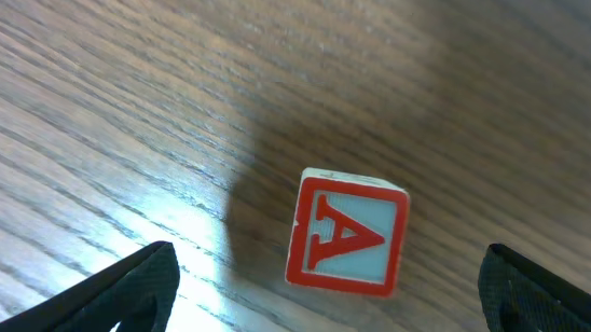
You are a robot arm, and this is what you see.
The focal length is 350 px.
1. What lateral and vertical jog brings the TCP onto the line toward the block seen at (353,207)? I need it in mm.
right: 8 mm and up: 16 mm
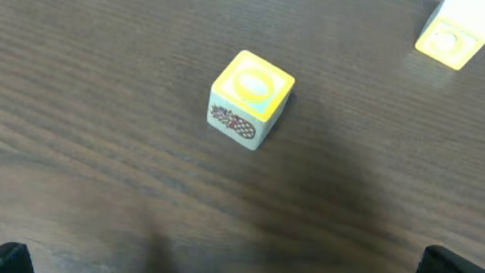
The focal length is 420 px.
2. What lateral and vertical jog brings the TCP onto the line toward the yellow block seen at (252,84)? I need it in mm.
right: 15 mm and up: 2 mm
